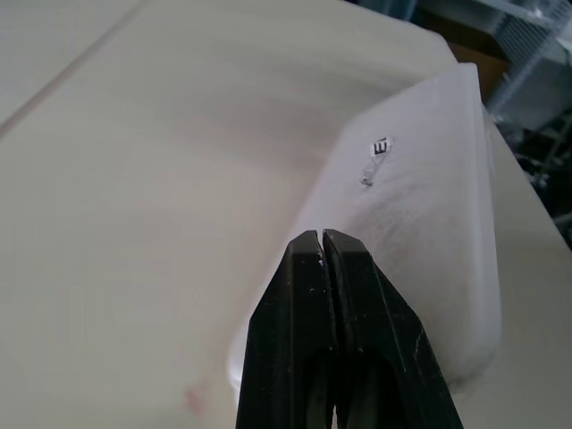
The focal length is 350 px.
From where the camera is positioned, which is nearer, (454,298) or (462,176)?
(454,298)

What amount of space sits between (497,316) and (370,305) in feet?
0.099

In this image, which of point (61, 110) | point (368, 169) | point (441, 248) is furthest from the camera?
point (61, 110)

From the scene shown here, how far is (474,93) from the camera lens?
14.5 centimetres

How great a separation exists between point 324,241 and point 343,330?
2.7 cm

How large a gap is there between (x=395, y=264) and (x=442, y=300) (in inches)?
0.80

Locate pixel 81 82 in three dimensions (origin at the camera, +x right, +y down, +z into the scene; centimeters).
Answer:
(-13.3, -8.7, 22.7)

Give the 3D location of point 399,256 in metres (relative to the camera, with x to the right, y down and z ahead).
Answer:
(0.033, 0.012, 0.103)

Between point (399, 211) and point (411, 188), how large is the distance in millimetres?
11

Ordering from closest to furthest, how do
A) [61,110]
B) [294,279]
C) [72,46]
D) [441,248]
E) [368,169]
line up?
1. [294,279]
2. [441,248]
3. [368,169]
4. [61,110]
5. [72,46]

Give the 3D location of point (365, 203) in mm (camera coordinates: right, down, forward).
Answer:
(31, -5, 137)

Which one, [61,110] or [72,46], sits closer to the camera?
[61,110]

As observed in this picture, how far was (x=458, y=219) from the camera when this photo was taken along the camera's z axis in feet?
0.316

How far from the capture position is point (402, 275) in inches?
3.83

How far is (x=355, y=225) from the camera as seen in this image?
0.428ft

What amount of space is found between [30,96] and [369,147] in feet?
0.648

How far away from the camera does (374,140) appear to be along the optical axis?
173mm

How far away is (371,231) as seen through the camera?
0.395 feet

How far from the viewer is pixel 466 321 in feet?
0.250

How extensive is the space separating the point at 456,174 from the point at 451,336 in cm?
5.6

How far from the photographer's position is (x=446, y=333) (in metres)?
0.078

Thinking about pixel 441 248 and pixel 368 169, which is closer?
pixel 441 248

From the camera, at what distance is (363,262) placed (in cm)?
7.4
